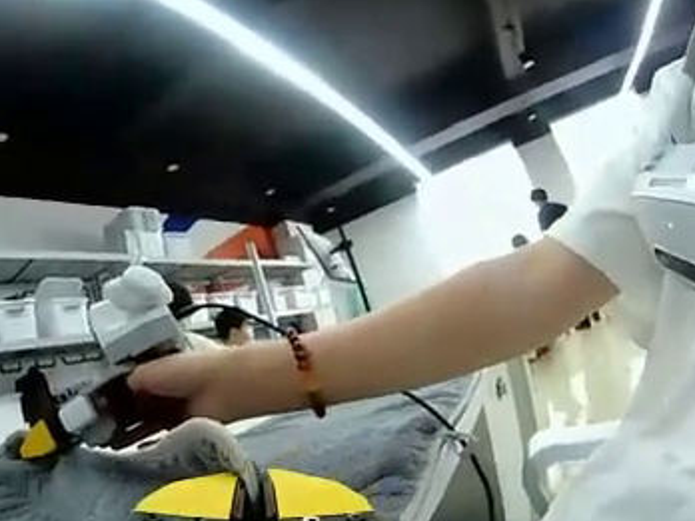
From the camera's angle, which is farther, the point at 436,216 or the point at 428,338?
the point at 436,216

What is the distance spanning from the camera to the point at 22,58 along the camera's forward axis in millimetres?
1635

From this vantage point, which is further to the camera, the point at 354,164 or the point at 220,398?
the point at 354,164

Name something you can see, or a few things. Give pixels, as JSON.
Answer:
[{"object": "grey knitted towel", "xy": [80, 510]}]

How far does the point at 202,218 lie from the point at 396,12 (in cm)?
311.6

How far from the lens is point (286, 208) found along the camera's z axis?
5.365m

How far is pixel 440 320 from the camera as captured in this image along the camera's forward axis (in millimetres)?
282

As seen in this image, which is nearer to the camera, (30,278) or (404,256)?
(30,278)

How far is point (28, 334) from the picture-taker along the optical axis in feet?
6.030

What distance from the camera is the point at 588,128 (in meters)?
5.282

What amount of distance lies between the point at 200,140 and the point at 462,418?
342.8cm

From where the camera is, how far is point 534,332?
0.286m

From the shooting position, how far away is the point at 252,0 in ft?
6.992

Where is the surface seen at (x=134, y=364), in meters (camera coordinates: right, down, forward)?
(-0.164, 0.082, 0.292)

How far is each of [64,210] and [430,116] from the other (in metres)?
3.844

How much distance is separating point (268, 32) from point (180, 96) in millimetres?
804

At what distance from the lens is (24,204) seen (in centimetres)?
265.2

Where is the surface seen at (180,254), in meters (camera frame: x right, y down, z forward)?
(-1.392, -0.059, 3.354)
